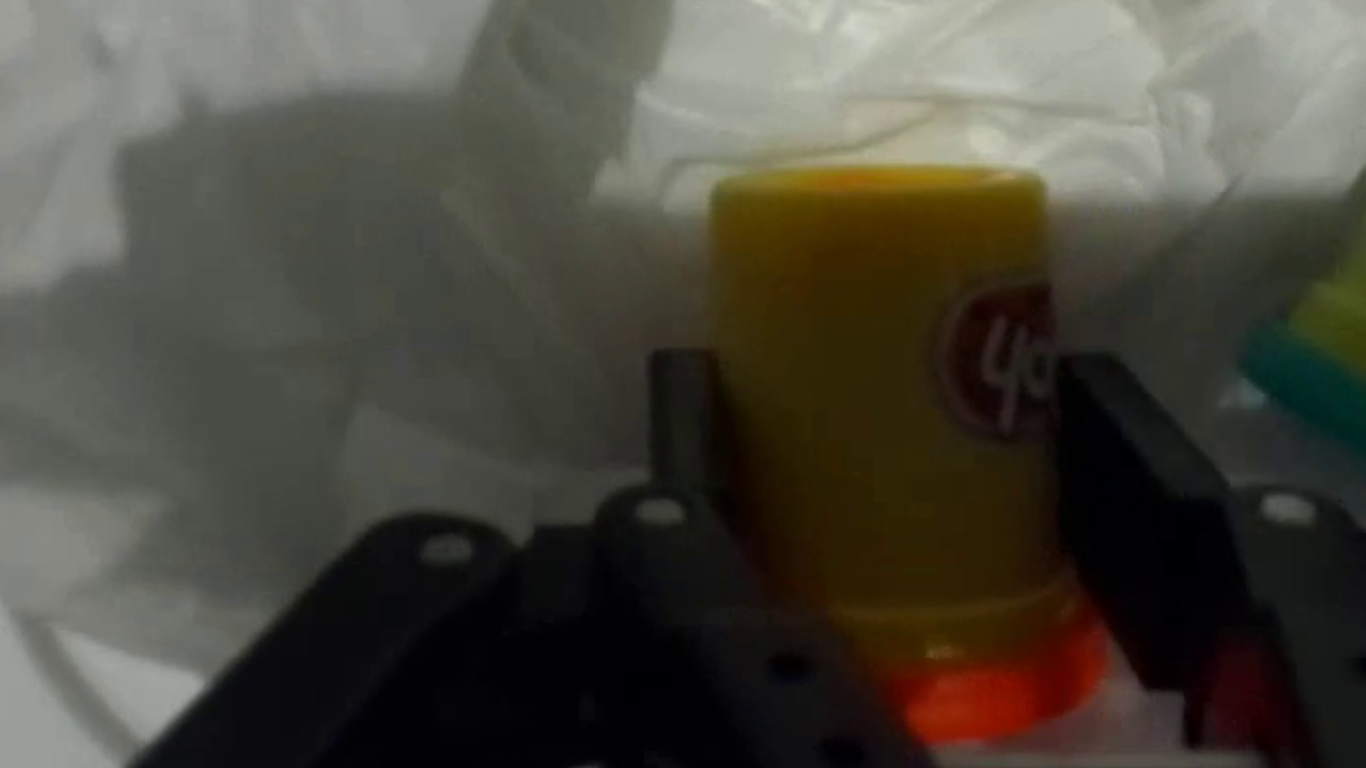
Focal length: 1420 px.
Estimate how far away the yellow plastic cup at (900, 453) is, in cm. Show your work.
Real size ≈ 3.2 cm
Opposite edges: (744, 475), (1049, 434)
Size in the image = √((1049 - 744)² + (475 - 434)²) = 308 px
Distance = focal length · real size / size in the image = 1420 · 3.2 / 308 = 14.8 cm
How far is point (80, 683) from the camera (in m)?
0.235
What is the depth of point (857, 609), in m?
0.147
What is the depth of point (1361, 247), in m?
0.156
